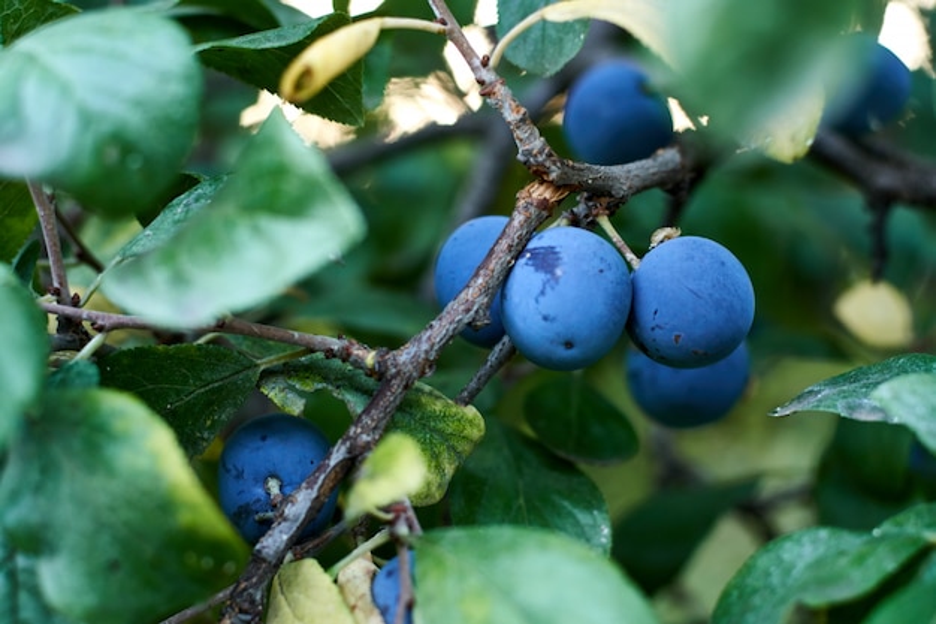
### What's the real length of the thin twig @ (x=235, y=328), longest dimension?
About 2.6 inches

### length the cluster of blue plums @ (x=618, y=303) please
About 2.5 inches

### How far off is the yellowing leaf @ (x=340, y=54) from whoever took this picture?
About 11.8 inches

### Looking at the picture, what's the actual width of the thin twig @ (x=235, y=328)?
About 0.1 inches

### 1.7 inches: is the blue plum @ (x=565, y=298) wider than that?
No

